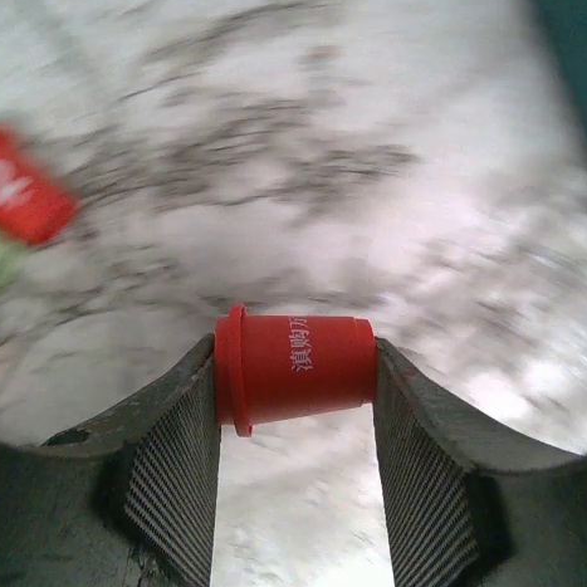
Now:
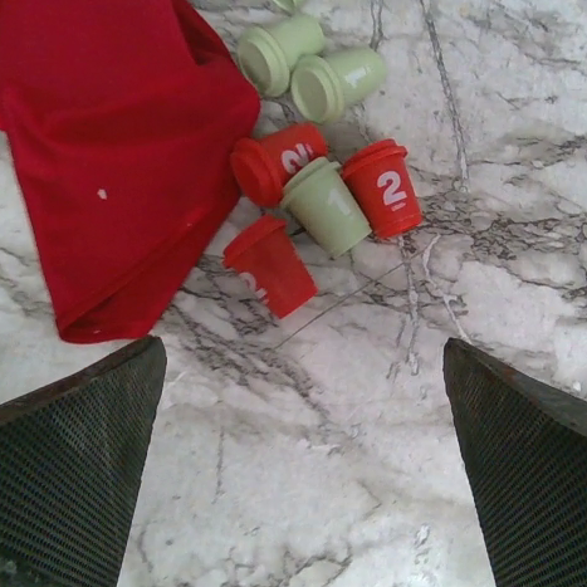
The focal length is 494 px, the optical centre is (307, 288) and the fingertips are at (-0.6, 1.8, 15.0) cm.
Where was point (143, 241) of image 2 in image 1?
out of view
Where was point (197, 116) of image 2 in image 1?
out of view
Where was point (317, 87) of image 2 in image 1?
out of view
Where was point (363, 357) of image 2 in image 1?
[85, 385]
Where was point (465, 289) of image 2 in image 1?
[169, 248]
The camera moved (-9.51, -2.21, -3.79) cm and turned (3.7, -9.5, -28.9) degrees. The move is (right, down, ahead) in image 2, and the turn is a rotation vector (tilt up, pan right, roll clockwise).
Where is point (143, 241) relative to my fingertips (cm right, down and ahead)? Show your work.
Same point in image 1: out of view, so can't triangulate
Depth ~ 24.5 cm
Right of the camera = (x - centre x) * depth / focal length = (143 - 307) * 24.5 / 494 = -8.1 cm
Down from the camera = (y - centre y) * depth / focal length = (241 - 288) * 24.5 / 494 = -2.3 cm
Offset = (right, down, depth) - fingertips = (-8.1, -2.3, 24.5) - (-0.6, 1.8, 15.0) = (-7.5, -4.1, 9.5) cm
Would closing now pinch that exact spot? no
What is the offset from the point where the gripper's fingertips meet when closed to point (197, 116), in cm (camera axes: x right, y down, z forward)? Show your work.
Same point in image 1: out of view, so can't triangulate
Depth ~ 24.2 cm
Right of the camera = (x - centre x) * depth / focal length = (197 - 307) * 24.2 / 494 = -5.4 cm
Down from the camera = (y - centre y) * depth / focal length = (116 - 288) * 24.2 / 494 = -8.4 cm
Offset = (right, down, depth) - fingertips = (-5.4, -8.4, 24.2) - (-0.6, 1.8, 15.0) = (-4.8, -10.2, 9.2) cm
Would closing now pinch that exact spot? no
